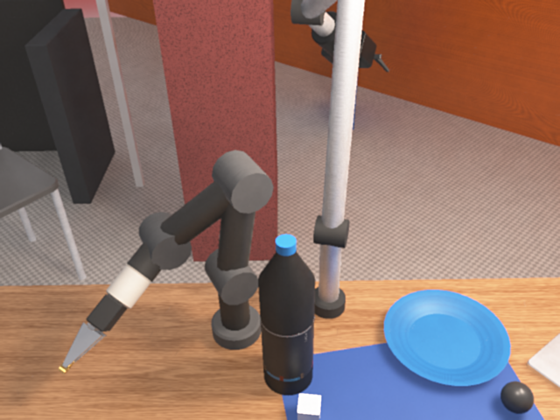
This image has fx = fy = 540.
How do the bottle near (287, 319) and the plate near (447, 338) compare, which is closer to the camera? The bottle
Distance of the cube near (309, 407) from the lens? 87.5cm
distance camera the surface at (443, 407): 91.0cm
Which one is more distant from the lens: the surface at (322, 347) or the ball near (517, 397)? The surface at (322, 347)
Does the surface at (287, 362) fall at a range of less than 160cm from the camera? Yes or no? Yes
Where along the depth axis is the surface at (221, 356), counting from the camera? 100.6cm
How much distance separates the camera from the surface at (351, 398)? 92.7cm
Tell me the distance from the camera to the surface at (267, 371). 92.3cm
